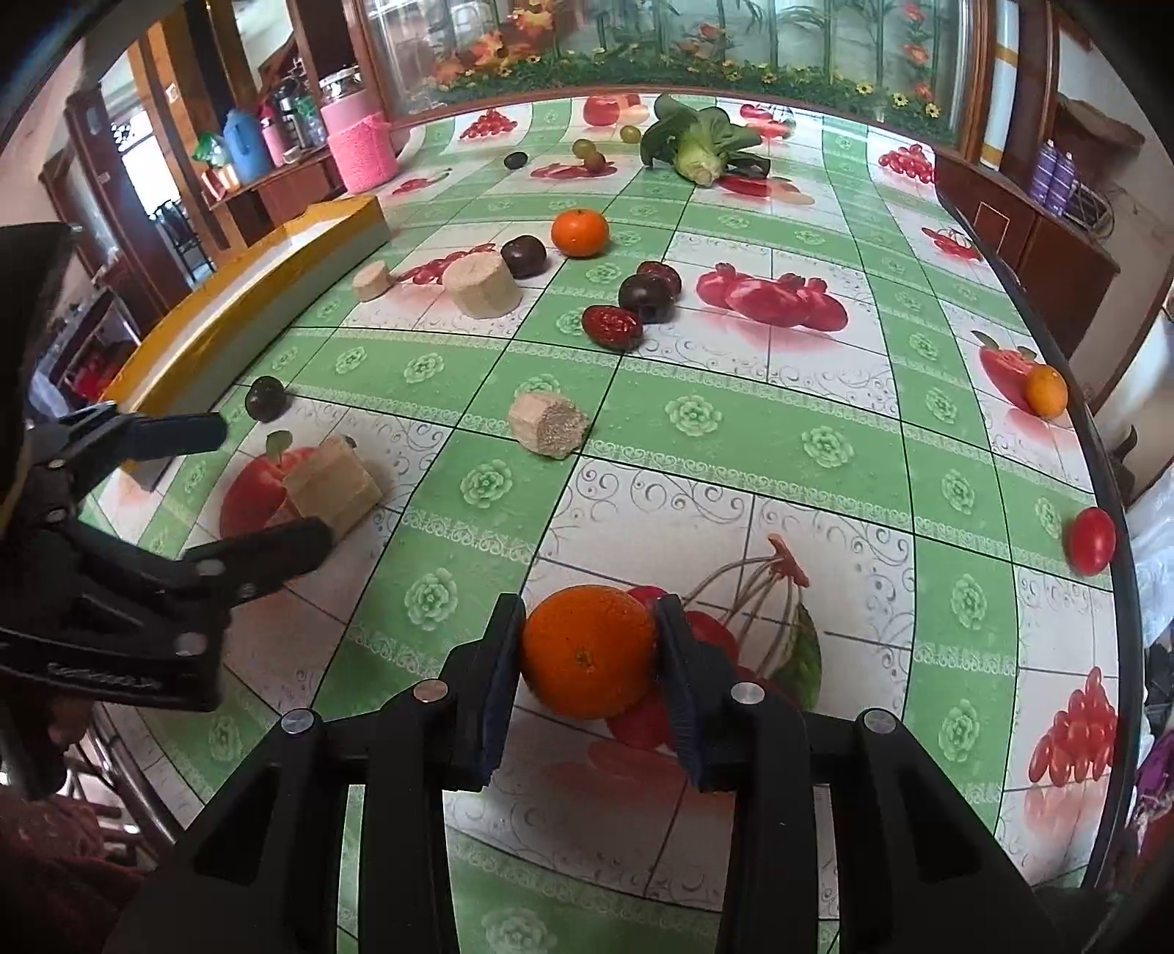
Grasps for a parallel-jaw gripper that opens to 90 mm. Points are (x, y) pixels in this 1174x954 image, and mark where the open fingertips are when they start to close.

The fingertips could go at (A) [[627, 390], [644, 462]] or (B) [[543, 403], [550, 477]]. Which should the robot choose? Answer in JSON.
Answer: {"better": "B", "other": "misses"}

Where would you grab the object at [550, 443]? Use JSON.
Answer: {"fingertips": [[549, 379], [568, 506]]}

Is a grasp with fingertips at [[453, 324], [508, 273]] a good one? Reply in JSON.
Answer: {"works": true}

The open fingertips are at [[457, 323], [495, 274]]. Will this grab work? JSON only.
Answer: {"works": true}

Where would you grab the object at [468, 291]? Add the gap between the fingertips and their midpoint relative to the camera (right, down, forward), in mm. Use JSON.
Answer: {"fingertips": [[442, 302], [527, 295]], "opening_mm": 51, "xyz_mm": [-56, -106, 229]}

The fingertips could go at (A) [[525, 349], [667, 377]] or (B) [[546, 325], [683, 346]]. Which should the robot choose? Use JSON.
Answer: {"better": "B", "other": "misses"}

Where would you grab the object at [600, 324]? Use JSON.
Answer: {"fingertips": [[548, 327], [679, 345]]}

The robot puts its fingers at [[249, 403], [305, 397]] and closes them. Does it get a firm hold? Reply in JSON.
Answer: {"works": true}

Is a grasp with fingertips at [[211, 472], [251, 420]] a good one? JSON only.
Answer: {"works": false, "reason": "finger_hits_object"}

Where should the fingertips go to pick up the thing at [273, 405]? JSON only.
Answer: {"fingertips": [[247, 429], [291, 381]]}

